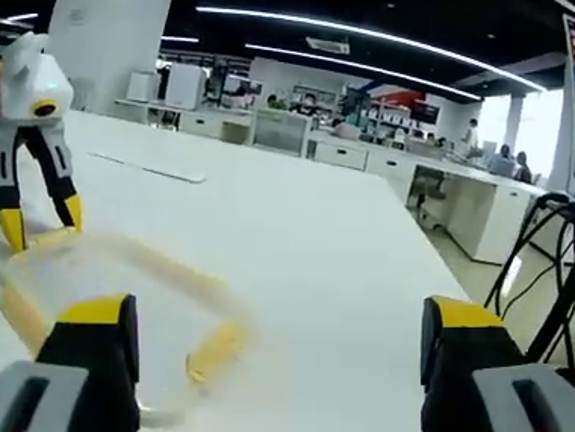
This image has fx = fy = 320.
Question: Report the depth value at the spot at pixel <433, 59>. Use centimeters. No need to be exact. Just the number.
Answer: 452

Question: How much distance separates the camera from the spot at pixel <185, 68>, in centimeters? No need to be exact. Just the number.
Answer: 248

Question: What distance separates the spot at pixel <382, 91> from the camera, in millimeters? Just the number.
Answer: 4825

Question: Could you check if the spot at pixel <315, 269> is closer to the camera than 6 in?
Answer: no

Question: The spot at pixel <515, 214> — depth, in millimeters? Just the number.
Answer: 2317

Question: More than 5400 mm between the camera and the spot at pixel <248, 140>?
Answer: no

